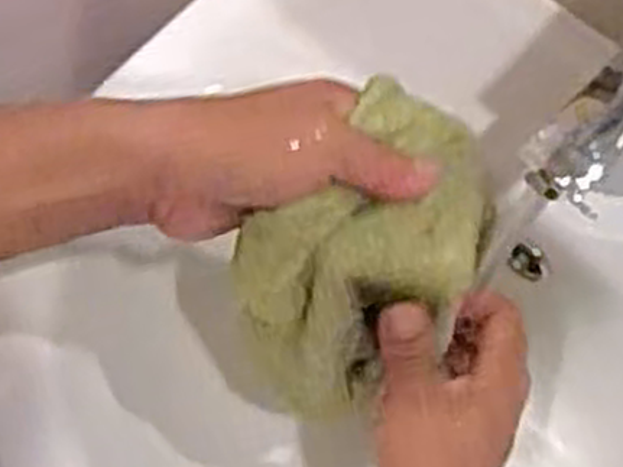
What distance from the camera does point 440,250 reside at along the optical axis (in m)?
0.446

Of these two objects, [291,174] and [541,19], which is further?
[541,19]

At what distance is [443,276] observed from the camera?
45.0 centimetres

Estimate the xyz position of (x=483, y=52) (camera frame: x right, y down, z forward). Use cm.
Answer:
(8.9, -9.4, 60.1)

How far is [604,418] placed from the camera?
62.9cm

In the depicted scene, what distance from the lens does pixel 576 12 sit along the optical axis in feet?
1.969

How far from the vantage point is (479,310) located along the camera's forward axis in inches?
20.26

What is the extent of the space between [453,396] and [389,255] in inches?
3.16

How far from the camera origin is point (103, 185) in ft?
1.333

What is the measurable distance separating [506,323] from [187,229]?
6.55 inches

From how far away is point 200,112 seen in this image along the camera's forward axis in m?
0.409

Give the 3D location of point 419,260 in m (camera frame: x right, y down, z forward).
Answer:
(0.042, 0.011, 0.446)

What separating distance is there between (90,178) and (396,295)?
13.1cm

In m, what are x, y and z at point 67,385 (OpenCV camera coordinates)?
(-0.113, 0.070, 0.527)

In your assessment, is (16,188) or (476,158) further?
(476,158)

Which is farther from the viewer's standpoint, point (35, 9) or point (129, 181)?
point (35, 9)

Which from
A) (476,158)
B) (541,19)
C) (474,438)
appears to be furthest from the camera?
(541,19)

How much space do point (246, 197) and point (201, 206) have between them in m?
0.018

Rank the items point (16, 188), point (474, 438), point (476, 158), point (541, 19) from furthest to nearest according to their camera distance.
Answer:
point (541, 19) > point (474, 438) > point (476, 158) > point (16, 188)

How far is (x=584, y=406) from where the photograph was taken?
2.103 feet

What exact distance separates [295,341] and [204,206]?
0.277ft

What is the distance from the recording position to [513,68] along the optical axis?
0.594m

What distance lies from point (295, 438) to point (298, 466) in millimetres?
15
